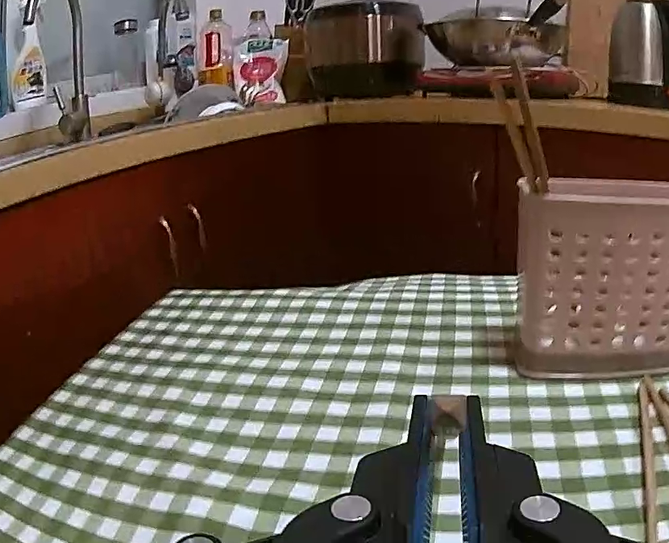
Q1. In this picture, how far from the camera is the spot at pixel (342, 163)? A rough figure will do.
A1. about 99 cm

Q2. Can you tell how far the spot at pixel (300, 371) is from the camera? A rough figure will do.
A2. about 41 cm

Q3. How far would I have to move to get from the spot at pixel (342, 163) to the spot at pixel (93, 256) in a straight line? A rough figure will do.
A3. about 54 cm

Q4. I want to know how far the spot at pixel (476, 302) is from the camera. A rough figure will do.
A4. about 49 cm

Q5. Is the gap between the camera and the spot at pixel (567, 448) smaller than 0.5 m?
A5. yes

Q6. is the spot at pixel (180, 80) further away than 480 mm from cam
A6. yes

